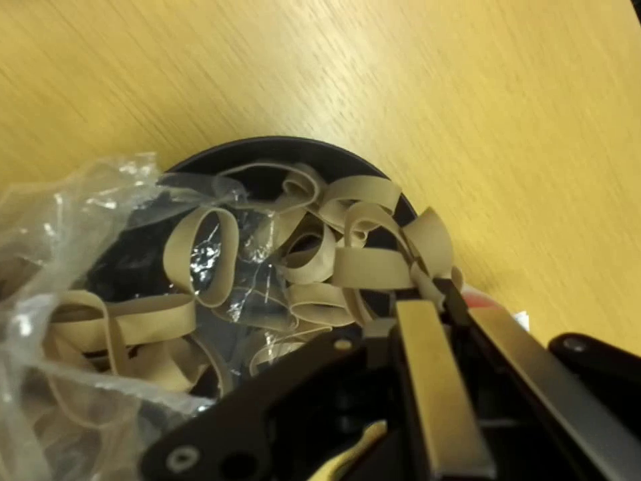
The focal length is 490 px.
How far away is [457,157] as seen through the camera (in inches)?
12.38

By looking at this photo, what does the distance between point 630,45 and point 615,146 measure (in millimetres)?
69

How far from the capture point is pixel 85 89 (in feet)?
0.799

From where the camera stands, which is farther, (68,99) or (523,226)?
(523,226)

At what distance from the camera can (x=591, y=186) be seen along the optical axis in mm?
353

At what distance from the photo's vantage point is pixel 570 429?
3.23 inches

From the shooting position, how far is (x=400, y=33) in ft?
0.927

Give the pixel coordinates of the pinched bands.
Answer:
[371, 268]

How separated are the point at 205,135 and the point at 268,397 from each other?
19.6 centimetres

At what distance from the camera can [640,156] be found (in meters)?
0.360

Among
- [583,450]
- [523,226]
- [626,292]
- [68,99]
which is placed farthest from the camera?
[626,292]

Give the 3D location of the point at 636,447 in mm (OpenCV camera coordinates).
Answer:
(50, 33, 75)

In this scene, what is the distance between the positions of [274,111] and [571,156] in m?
0.214

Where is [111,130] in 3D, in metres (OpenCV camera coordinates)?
(-0.105, -0.056, 0.252)

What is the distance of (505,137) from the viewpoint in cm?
32.2

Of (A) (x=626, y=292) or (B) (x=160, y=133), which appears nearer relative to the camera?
(B) (x=160, y=133)

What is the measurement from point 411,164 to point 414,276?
0.154 m

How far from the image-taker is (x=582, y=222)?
360mm
